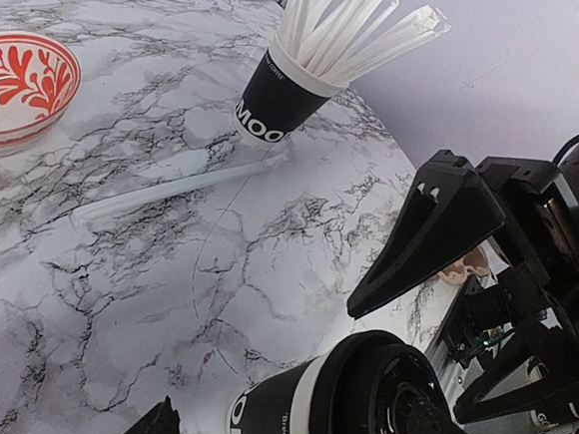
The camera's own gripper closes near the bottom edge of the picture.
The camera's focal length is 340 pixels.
how to center the jaws on the black paper cup located at x=285, y=94? left or right, up or down, how much
A: 0.6 centimeters left, 9.4 centimeters down B: 0.6 centimeters left, 9.4 centimeters up
-> B
How far is the black paper cup located at x=285, y=94 beyond where the jaws currently end, along the gripper axis?
A: 9.6 centimeters B: 25.7 centimeters C: 15.7 centimeters
-> B
